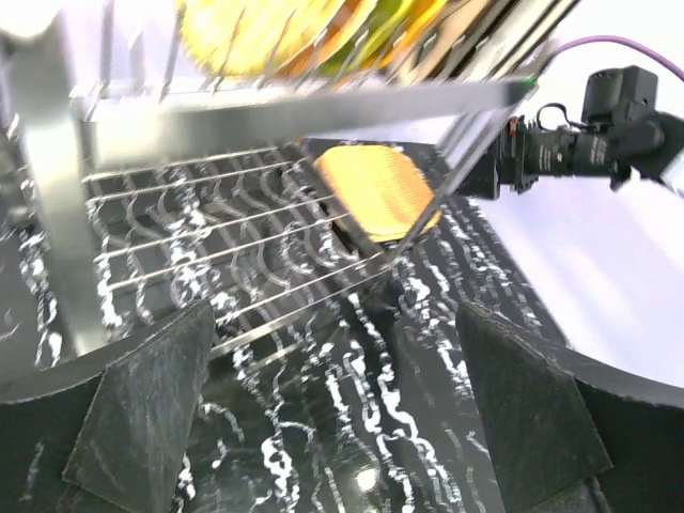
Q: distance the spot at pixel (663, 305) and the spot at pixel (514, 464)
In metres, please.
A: 0.715 metres
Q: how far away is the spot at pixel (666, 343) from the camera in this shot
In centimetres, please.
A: 65.2 centimetres
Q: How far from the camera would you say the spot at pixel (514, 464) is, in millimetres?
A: 103 millimetres
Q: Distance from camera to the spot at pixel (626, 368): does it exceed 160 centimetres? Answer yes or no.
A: no
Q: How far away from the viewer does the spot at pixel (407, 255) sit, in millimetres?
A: 713 millimetres
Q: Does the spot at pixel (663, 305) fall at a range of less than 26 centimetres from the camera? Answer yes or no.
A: no
